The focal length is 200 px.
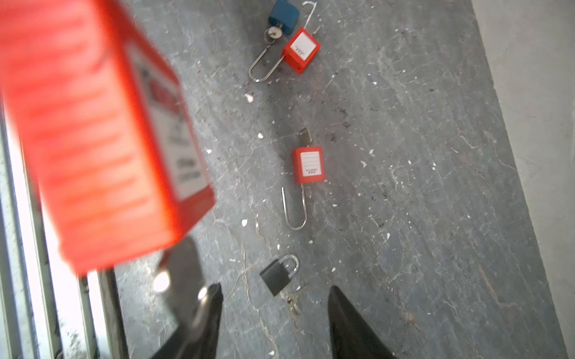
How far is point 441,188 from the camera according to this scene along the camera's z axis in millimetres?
353

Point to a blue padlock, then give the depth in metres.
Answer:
(283, 15), 0.292 metres

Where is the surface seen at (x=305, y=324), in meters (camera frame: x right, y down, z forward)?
(0.041, 0.182, 0.271)

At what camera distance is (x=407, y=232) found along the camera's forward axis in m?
0.33

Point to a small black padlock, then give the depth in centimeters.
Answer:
(278,275), 25.8 centimeters

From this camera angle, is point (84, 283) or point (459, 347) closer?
point (84, 283)

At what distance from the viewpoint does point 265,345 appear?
0.26 meters

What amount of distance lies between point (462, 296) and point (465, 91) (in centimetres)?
35.4

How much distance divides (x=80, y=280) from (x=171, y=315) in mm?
102

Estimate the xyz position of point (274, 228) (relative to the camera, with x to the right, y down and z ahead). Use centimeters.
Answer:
(-0.1, 6.2, 27.3)

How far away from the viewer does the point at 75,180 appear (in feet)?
0.11

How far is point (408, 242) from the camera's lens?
0.33 m

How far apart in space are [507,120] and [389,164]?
1.014ft

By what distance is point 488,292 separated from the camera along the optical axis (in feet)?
1.17

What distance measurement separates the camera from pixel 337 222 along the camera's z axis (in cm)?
29.7

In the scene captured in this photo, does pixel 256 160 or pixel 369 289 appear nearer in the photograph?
pixel 256 160

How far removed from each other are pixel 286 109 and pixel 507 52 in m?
0.48

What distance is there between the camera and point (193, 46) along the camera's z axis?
10.68 inches

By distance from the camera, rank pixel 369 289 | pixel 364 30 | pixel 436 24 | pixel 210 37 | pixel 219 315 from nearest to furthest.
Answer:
pixel 219 315, pixel 210 37, pixel 369 289, pixel 364 30, pixel 436 24
